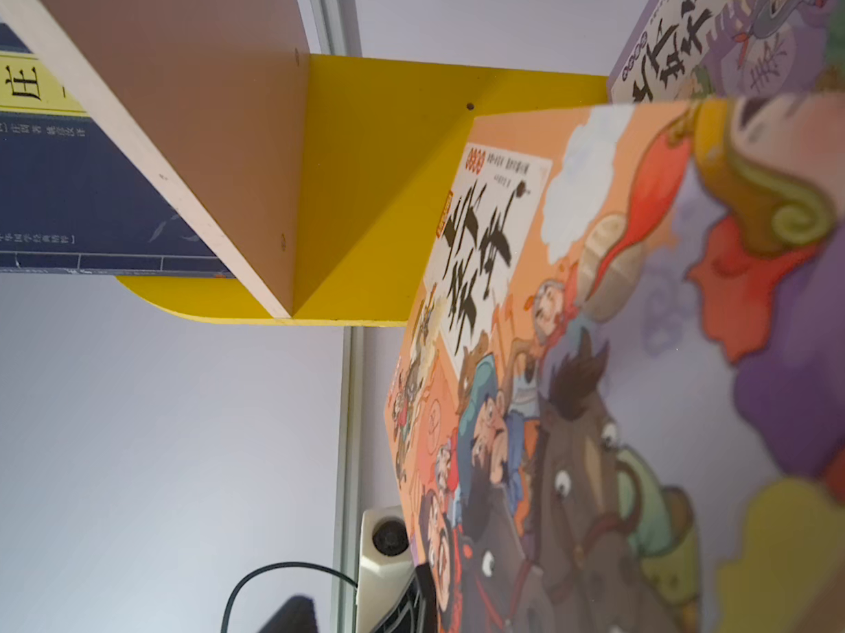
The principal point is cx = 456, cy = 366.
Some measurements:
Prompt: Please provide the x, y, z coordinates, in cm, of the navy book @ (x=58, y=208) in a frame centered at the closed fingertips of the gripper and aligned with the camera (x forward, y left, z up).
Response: (18.9, 24.9, 13.8)

